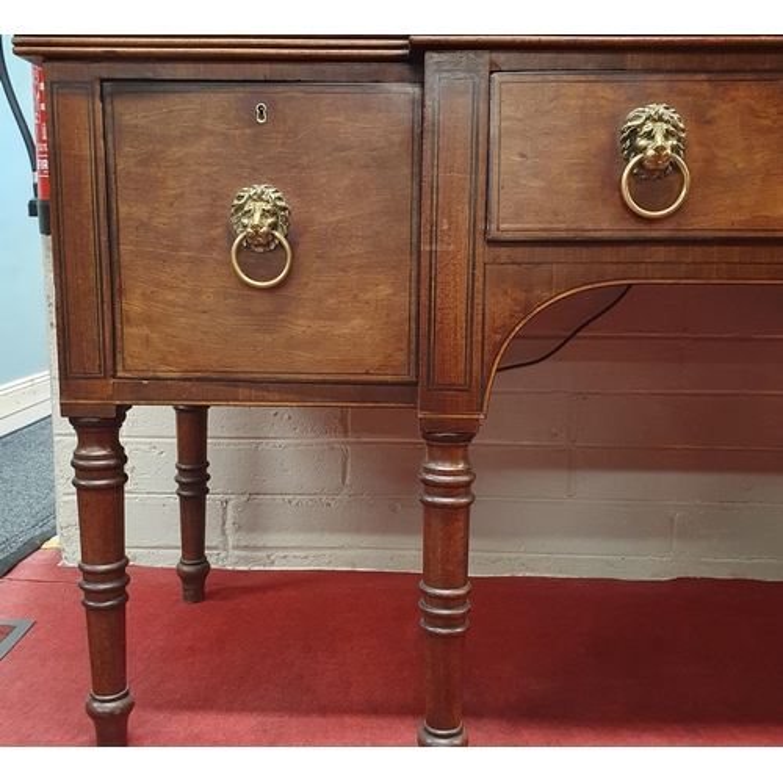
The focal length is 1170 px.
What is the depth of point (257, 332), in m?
1.477
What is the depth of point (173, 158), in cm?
145.6
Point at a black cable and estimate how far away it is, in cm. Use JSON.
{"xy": [569, 337], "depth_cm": 214.0}
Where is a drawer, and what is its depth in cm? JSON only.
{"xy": [326, 232], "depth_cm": 145.5}
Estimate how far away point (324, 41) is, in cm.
141.6
